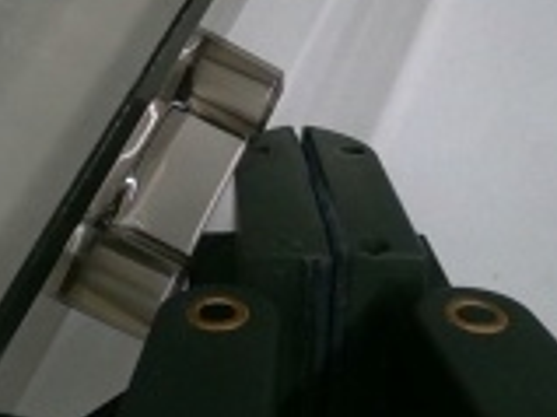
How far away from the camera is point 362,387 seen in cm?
7.9

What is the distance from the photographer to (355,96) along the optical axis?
14.5 cm

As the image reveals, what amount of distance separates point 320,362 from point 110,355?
0.053 m

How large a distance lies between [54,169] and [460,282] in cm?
7.3

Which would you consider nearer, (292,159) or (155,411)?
(155,411)

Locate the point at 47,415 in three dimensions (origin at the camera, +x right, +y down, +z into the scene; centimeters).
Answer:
(-3.3, 2.9, 10.8)

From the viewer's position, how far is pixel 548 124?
0.149 meters

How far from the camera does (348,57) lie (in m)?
0.148

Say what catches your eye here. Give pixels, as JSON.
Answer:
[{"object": "metal drawer handle", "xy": [176, 187]}]

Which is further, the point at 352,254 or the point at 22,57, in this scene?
the point at 22,57

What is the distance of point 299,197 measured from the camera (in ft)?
0.292

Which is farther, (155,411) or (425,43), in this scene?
(425,43)

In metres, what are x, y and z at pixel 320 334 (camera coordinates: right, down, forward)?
(0.004, 0.013, 0.079)

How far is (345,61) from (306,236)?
0.074 m

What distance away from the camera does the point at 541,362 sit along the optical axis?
0.065 m

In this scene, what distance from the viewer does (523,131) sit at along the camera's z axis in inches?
5.81

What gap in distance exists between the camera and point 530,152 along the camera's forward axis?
14.6 cm

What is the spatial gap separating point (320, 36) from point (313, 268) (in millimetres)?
82
